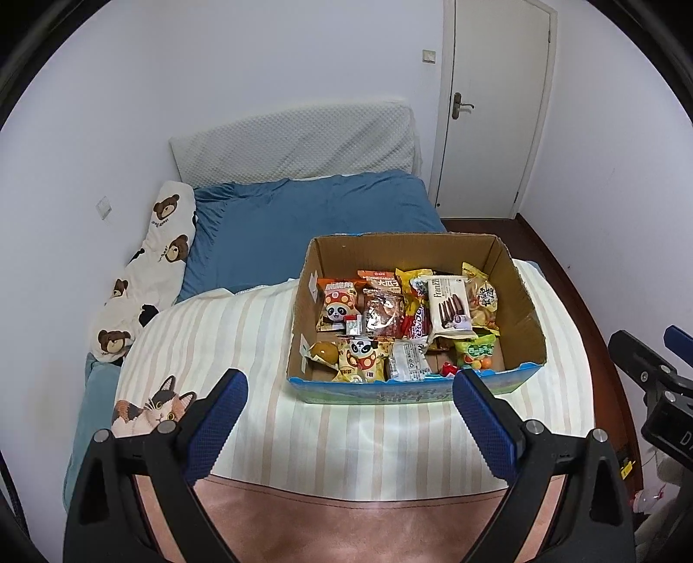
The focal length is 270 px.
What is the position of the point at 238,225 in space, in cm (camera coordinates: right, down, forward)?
(-57.8, -36.0, 125.3)

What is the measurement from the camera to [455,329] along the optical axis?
364 millimetres

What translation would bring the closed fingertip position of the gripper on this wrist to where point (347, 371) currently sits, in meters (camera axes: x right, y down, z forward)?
(-0.004, 0.074, 0.238)

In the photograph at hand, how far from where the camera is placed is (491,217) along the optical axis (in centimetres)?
205.3

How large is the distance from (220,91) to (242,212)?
2.694 feet

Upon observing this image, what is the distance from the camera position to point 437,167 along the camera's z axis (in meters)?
1.683

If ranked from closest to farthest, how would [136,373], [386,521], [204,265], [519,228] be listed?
[386,521] < [136,373] < [204,265] < [519,228]

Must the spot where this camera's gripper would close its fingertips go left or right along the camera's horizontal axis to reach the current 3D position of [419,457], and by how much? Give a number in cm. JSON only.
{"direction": "right", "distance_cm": 9.9}

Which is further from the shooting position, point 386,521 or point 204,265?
point 204,265

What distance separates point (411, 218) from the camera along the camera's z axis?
1.204 m

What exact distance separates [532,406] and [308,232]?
1094mm

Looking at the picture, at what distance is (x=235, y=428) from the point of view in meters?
0.340

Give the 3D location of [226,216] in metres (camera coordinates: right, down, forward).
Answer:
(-0.680, -0.432, 1.308)

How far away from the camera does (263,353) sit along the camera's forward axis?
42.6cm

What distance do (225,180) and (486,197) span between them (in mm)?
1989

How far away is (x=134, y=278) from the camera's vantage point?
35.99 inches

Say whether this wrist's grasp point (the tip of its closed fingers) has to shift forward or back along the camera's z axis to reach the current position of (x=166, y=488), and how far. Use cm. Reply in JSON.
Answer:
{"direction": "back", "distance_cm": 8.8}

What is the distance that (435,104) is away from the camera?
1.311 meters

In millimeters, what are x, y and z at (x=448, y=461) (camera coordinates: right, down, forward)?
(141, 239, 308)

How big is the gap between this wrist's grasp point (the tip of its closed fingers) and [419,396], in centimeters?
24.4

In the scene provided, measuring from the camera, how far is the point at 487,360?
356 millimetres

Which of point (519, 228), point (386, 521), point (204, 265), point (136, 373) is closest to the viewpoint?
point (386, 521)

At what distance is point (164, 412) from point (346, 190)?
1.354 m

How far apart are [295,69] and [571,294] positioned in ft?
7.857

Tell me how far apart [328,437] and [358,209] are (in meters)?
1.136

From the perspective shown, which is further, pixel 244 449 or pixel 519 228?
pixel 519 228

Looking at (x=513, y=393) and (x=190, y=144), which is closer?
(x=513, y=393)
